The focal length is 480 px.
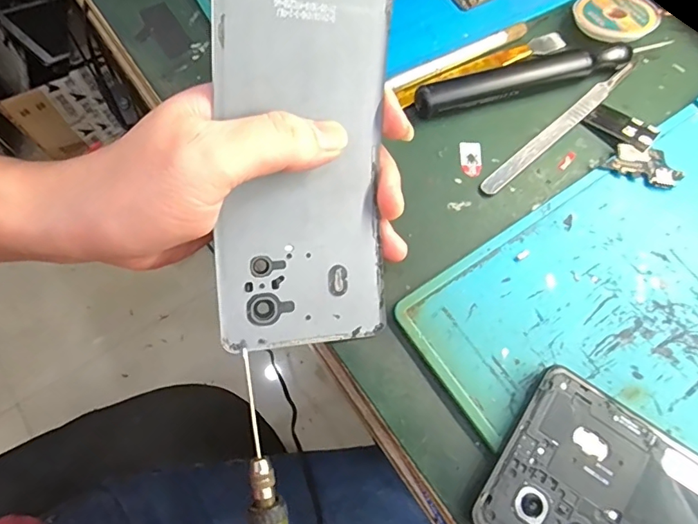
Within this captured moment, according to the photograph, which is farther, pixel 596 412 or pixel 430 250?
pixel 430 250

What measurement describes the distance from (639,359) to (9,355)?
1.15m

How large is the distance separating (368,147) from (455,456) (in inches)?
5.40

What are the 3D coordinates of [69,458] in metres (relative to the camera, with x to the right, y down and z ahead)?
(-0.311, 0.219, 0.533)

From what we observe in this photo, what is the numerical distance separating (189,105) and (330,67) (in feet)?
0.19

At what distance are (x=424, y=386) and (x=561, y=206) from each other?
0.12 meters

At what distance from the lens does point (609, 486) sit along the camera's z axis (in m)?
0.19

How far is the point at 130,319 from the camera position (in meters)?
1.02

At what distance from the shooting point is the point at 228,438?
1.829 feet

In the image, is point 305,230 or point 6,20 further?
point 6,20

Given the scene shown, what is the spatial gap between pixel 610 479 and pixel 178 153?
0.20m

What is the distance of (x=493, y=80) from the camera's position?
0.844 ft

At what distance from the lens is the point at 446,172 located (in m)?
0.25

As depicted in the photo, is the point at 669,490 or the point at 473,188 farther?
the point at 473,188

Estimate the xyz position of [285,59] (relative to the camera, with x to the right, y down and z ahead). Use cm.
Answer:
(-2.3, -7.5, 17.8)

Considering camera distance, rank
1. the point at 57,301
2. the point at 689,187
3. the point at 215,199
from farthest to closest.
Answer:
1. the point at 57,301
2. the point at 689,187
3. the point at 215,199

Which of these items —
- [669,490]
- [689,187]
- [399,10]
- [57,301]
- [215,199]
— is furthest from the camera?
[57,301]

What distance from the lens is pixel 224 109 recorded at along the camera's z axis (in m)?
0.17

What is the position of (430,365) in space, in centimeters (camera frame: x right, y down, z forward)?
(3.6, 4.6, 21.6)

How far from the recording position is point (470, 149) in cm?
25.8

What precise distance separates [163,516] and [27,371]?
0.80 metres

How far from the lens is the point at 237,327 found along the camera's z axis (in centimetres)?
20.5

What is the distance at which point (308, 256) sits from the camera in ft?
0.69
